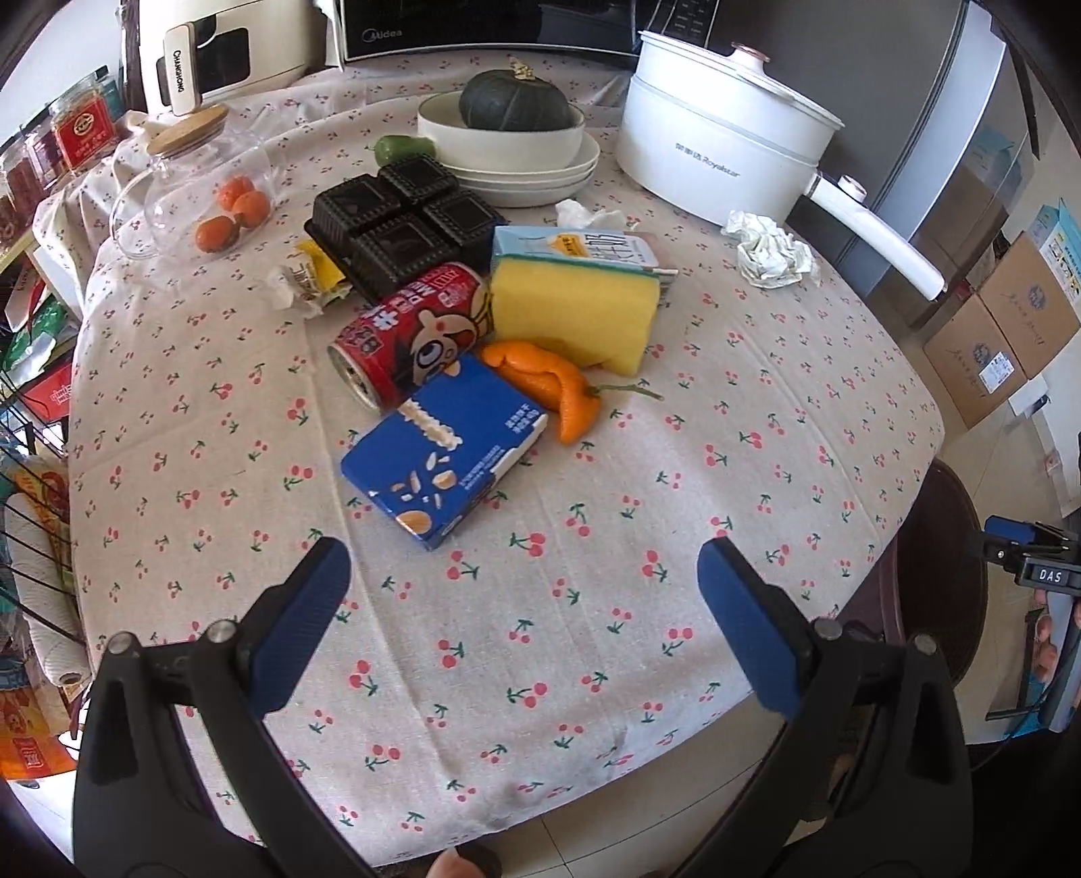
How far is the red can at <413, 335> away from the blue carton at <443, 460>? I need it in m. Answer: My estimate is 0.063 meters.
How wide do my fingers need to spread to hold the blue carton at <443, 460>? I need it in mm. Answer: Maybe 60 millimeters.
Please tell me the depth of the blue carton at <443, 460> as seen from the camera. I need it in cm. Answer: 19.1 centimeters or so.
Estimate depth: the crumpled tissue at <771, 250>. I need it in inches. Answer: Somewhere near 11.5 inches.
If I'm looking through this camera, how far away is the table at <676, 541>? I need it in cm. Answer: Maybe 20.4 centimeters.
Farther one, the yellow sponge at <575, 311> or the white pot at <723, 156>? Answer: Probably the white pot.
